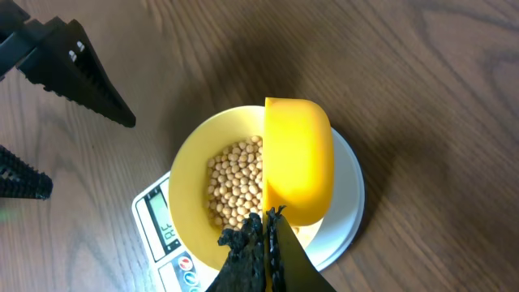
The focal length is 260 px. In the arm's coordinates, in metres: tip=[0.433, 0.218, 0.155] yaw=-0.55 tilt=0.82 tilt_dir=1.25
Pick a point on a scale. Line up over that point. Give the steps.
Scale: at (182, 274)
Where the gripper would land: (298, 243)
Gap right in the image ~ -0.107 m
Gap up in the image ~ -0.028 m
Image right, in the arm's axes = (cos(yaw), sin(yaw)) = (cos(-0.55), sin(-0.55)) = (0.853, -0.523)
Image up, in the arm's axes = (-sin(yaw), cos(yaw)) = (0.523, 0.853)
Move = gap right * image right + gap up * image up = -0.107 * (0.853, -0.523) + (-0.028) * (0.523, 0.853) = (-0.106, 0.032) m
New position = tip + move = (0.433, 0.218) + (-0.106, 0.032) = (0.327, 0.250) m
Distance to move = sqrt((-0.106)**2 + 0.032**2) = 0.111 m
Lined up already (within 0.02 m)? 0.111 >= 0.02, so no
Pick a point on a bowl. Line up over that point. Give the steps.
Bowl: at (233, 125)
Where the gripper would land: (298, 243)
Gap right in the image ~ -0.041 m
Gap up in the image ~ 0.088 m
Image right, in the arm's axes = (cos(yaw), sin(yaw)) = (cos(-0.55), sin(-0.55)) = (0.853, -0.523)
Image up, in the arm's axes = (-sin(yaw), cos(yaw)) = (0.523, 0.853)
Move = gap right * image right + gap up * image up = -0.041 * (0.853, -0.523) + 0.088 * (0.523, 0.853) = (0.011, 0.097) m
New position = tip + move = (0.433, 0.218) + (0.011, 0.097) = (0.444, 0.315) m
Distance to move = sqrt(0.011**2 + 0.097**2) = 0.098 m
Lined up already (within 0.02 m)? 0.098 >= 0.02, so no
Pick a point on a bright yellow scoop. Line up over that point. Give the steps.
Bright yellow scoop: at (298, 144)
Where the gripper would land: (298, 243)
Gap right in the image ~ 0.015 m
Gap up in the image ~ 0.040 m
Image right, in the arm's axes = (cos(yaw), sin(yaw)) = (cos(-0.55), sin(-0.55)) = (0.853, -0.523)
Image up, in the arm's axes = (-sin(yaw), cos(yaw)) = (0.523, 0.853)
Move = gap right * image right + gap up * image up = 0.015 * (0.853, -0.523) + 0.040 * (0.523, 0.853) = (0.034, 0.026) m
New position = tip + move = (0.433, 0.218) + (0.034, 0.026) = (0.467, 0.244) m
Distance to move = sqrt(0.034**2 + 0.026**2) = 0.043 m
Lined up already (within 0.02 m)? 0.043 >= 0.02, so no
